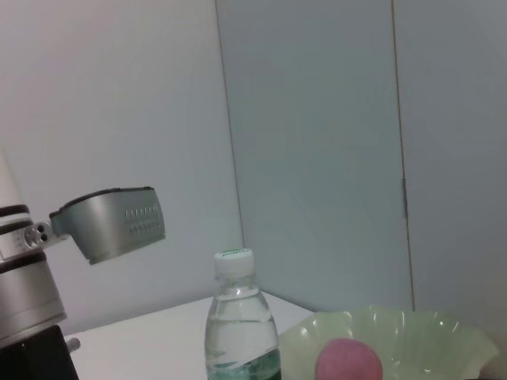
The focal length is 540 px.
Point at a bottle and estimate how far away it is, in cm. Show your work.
Location: (242, 339)
Edge pixels: (207, 322), (272, 318)
Size in pixels = sqrt((272 - 207)^2 + (322 - 318)^2) = 65 px
Physical size: about 5.1 cm
Distance = focal length * physical size / size in pixels = 540 * 5.1 / 65 = 42.4 cm
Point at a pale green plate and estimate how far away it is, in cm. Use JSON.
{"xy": [425, 349], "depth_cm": 58.5}
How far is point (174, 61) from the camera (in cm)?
89.6
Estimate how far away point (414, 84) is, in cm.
59.8
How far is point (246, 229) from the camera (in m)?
0.954
